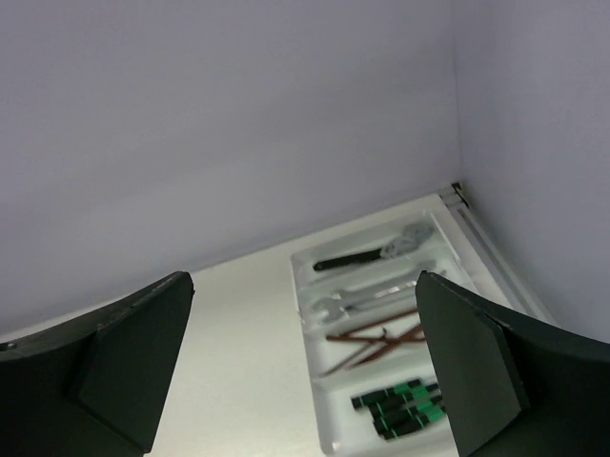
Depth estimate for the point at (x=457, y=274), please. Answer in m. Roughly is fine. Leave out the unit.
0.59
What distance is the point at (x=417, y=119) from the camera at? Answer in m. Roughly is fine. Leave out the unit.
0.65
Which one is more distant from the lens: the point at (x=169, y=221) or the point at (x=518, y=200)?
point at (x=169, y=221)
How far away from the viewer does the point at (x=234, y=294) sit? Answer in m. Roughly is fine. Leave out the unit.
0.72
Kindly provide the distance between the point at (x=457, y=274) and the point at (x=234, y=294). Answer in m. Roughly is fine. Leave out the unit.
0.40
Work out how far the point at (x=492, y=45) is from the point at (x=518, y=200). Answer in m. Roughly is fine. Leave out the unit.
0.21
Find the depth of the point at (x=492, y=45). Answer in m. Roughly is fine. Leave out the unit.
0.47
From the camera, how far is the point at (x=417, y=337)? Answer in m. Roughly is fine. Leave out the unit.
0.54
